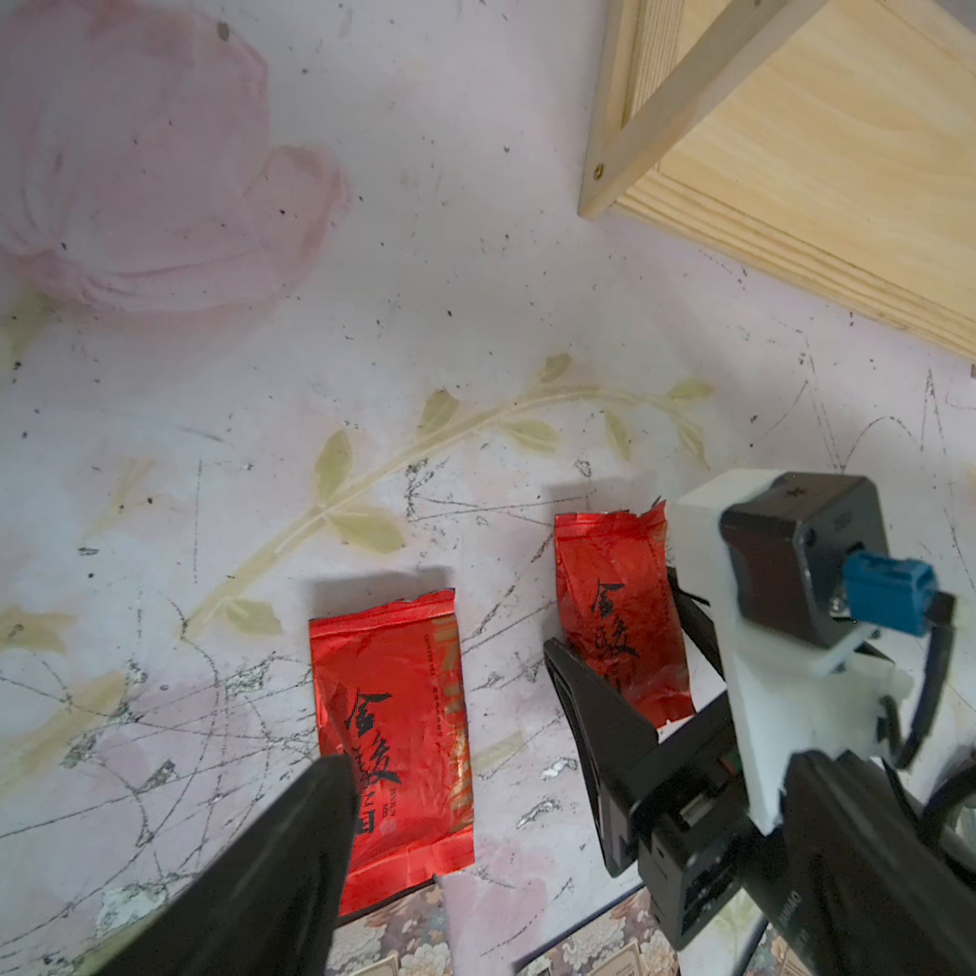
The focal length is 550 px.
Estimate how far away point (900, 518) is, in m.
0.343
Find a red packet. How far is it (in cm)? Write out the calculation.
Location: (387, 652)
Edges: (381, 607), (407, 888)
Size in the image = sqrt((407 - 381)^2 + (888 - 607)^2) = 282 px
Physical size ≈ 10.2 cm
Distance = focal length * physical size / size in the image = 550 * 10.2 / 282 = 19.9 cm
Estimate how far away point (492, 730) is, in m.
0.239
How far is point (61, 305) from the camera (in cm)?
18.0
